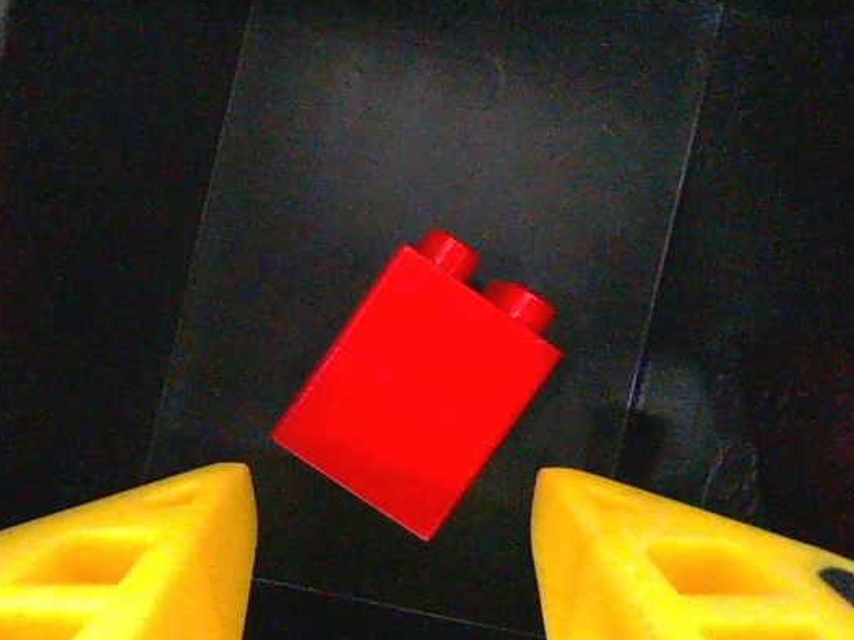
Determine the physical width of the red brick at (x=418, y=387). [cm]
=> Around 3.1 centimeters.
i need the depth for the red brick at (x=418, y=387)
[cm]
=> Around 10.1 centimeters.
